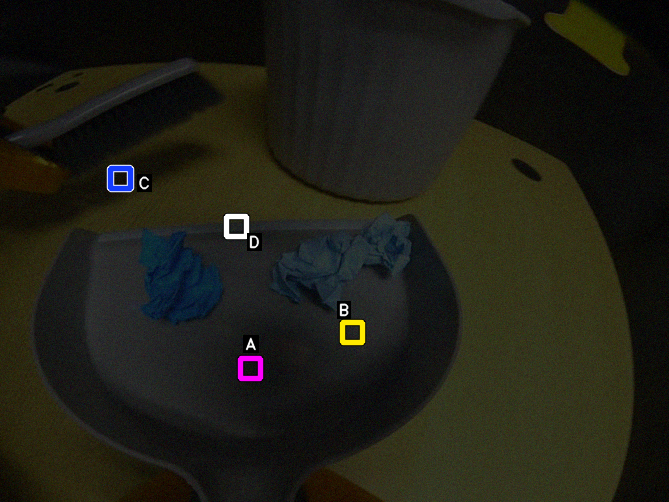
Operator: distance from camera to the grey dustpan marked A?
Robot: 16.4 cm
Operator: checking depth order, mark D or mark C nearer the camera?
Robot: Mark D
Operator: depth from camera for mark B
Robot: 18.4 cm
